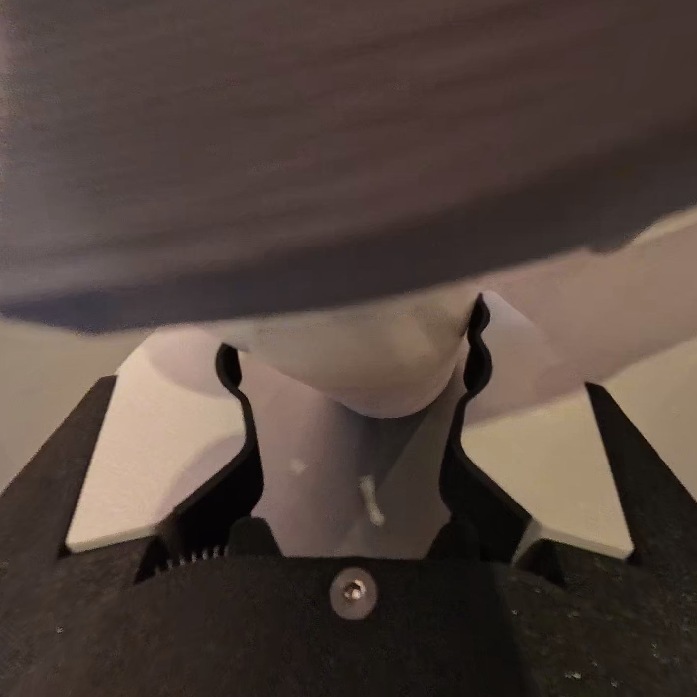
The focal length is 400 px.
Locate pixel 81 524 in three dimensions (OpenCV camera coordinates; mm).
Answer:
(-40, 26, 64)

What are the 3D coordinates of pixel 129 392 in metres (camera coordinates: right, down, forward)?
(-0.045, 0.008, 0.085)

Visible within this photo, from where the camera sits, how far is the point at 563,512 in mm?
65

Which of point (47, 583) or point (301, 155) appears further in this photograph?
point (47, 583)

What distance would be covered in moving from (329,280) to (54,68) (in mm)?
22

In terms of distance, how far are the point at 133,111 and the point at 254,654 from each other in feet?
0.177

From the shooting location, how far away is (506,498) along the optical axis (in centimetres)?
6.6

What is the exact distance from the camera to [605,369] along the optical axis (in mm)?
198

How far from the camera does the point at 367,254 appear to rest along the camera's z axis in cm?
2.3

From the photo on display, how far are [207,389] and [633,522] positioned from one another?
0.080 meters

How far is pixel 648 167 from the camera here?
1.9 cm

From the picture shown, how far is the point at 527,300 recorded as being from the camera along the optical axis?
21.3 centimetres

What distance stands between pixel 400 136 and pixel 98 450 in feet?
0.248

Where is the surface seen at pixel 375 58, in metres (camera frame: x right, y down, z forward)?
(0.001, -0.015, 0.018)

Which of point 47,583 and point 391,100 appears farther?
point 47,583

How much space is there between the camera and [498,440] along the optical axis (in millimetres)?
76

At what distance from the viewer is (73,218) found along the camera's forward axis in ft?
0.114

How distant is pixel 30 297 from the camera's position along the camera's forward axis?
36 mm

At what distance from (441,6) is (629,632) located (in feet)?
0.230
